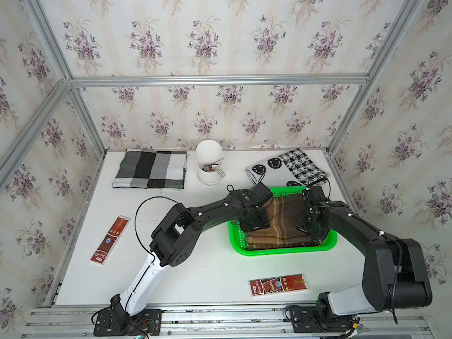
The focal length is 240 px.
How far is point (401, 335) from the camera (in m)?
0.75
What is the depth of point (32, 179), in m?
0.79
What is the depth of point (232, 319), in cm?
76.1
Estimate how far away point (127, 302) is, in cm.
61.9
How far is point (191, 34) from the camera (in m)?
0.87
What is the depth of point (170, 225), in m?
0.57
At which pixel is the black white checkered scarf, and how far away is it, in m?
(139, 169), 1.122 m
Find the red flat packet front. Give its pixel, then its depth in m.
(293, 282), 0.809 m
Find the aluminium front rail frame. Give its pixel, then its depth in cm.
(191, 331), 73.7 cm
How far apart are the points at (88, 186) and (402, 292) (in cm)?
117.1
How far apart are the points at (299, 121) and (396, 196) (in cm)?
50.4
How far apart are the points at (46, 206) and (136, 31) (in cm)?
70.1
